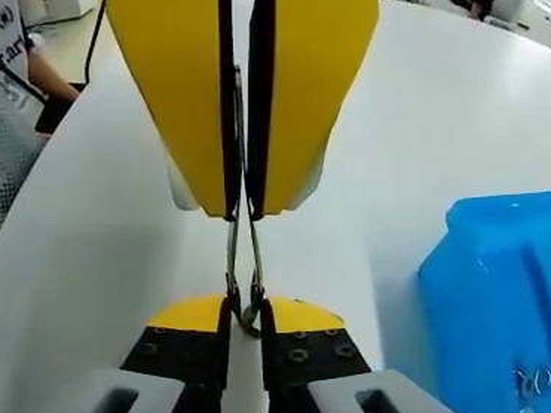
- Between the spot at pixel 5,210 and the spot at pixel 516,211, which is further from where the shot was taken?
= spot at pixel 5,210
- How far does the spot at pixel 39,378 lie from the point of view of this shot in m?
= 0.104
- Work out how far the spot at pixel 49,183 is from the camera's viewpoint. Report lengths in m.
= 0.176
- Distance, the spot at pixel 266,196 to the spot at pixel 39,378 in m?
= 0.149
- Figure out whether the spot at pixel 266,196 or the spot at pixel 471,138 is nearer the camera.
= spot at pixel 266,196
